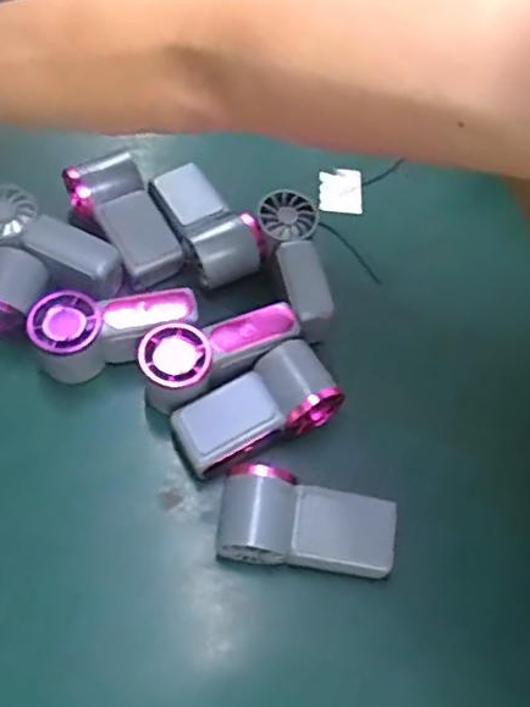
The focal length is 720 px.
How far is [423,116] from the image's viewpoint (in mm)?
269

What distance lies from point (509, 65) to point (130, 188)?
0.287 meters

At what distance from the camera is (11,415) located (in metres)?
0.421

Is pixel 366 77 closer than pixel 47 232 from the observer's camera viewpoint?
Yes

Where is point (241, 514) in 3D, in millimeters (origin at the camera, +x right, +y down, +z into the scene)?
(-12, 82, 369)

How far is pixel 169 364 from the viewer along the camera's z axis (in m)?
0.404

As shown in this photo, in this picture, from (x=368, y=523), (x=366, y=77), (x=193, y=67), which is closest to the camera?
(x=366, y=77)

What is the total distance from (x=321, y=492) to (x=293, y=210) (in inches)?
7.03

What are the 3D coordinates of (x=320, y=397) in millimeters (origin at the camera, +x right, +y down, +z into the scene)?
(31, 25, 405)

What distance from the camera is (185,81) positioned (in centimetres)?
34.9

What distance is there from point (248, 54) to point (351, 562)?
252 millimetres

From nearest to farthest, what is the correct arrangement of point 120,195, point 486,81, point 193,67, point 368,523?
point 486,81
point 193,67
point 368,523
point 120,195

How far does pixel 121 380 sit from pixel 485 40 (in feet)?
0.915

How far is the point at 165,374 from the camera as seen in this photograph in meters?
0.397

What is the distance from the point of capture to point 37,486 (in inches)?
15.98

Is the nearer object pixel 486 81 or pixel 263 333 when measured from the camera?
pixel 486 81

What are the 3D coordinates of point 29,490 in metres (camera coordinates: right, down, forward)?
(-0.129, 0.075, 0.405)

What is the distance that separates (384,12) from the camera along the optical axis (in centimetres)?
27.5

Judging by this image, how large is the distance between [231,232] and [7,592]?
0.237 meters

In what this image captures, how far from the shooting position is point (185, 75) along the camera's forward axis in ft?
1.135

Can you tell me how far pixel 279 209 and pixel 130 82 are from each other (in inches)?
5.28

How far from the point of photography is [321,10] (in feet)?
0.964
